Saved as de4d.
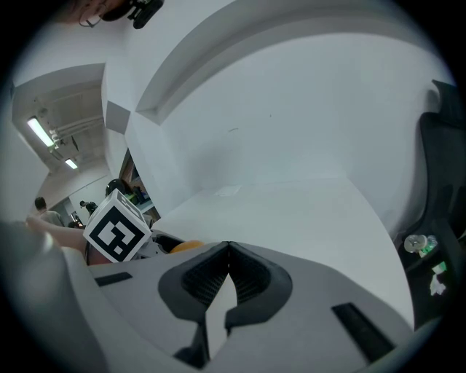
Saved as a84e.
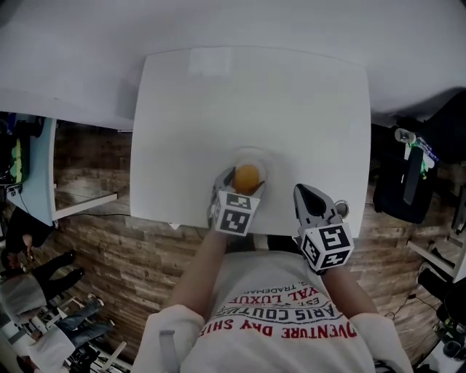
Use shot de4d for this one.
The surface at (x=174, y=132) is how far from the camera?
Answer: 65.1cm
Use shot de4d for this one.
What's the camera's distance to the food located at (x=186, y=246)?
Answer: 19.5cm
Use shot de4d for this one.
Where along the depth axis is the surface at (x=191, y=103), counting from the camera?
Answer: 50.0cm
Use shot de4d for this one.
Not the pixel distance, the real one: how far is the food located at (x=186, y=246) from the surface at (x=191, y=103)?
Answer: 66.5cm
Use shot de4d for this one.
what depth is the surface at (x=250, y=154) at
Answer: 48.8cm
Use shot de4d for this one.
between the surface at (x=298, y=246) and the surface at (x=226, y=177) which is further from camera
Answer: the surface at (x=226, y=177)
